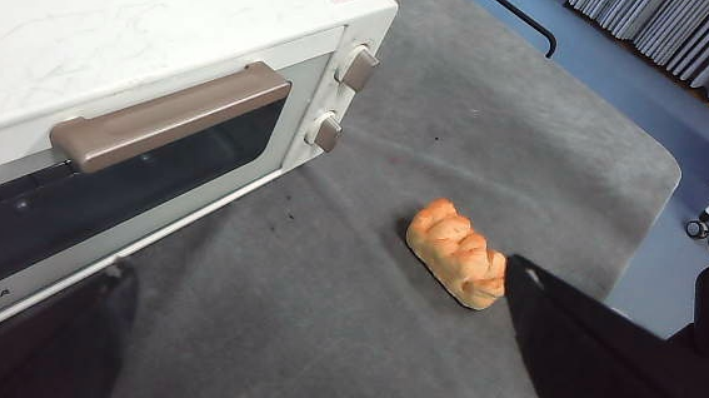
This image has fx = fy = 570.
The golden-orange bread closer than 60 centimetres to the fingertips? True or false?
true
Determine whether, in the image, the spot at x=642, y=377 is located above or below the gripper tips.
The spot at x=642, y=377 appears below the gripper tips in the image.
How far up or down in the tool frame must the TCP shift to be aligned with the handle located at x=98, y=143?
It's 2.3 centimetres down.
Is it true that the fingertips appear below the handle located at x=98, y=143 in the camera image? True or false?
True.
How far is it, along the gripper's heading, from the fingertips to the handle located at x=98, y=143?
About 14.1 centimetres, forward only.
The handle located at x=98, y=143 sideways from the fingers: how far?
It comes to 10.5 centimetres left.
